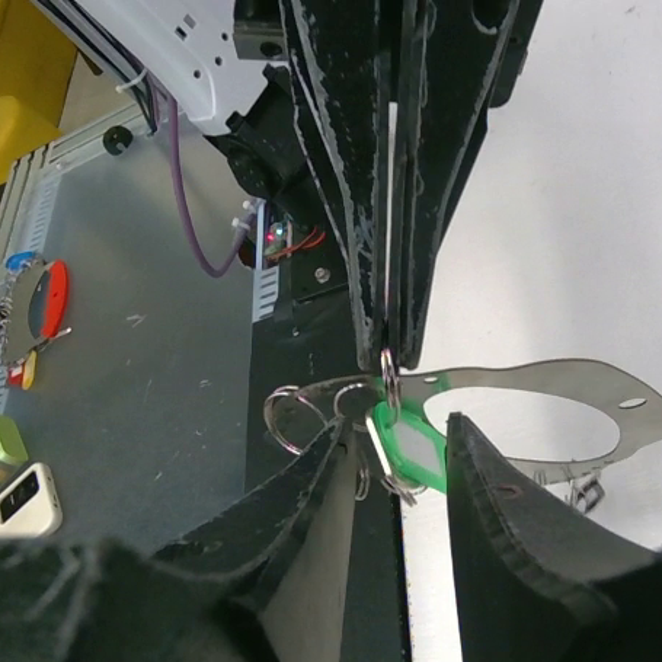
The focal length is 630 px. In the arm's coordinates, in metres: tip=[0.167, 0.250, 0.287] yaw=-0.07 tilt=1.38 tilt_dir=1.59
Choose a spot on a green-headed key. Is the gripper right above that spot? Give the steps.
Green-headed key: pixel (418, 445)
Spot straight below the gripper: (594, 578)
Error right in the image ≈ -0.006 m
Error up in the image ≈ 0.006 m
Image right, in the arm's axes = (cos(yaw), sin(yaw)) = (cos(-0.07), sin(-0.07)) = (0.998, -0.070)
Image up, in the arm's axes = (-sin(yaw), cos(yaw)) = (0.070, 0.998)
Move = error right * image right + error up * image up = -0.006 * (0.998, -0.070) + 0.006 * (0.070, 0.998) = (-0.006, 0.006) m
Target = tip + move = (0.167, 0.250) + (-0.006, 0.006) = (0.161, 0.256) m
Length of the move = sqrt((-0.006)^2 + 0.006^2) = 0.008 m
Lined up (within 0.02 m)? 0.008 < 0.02, so yes
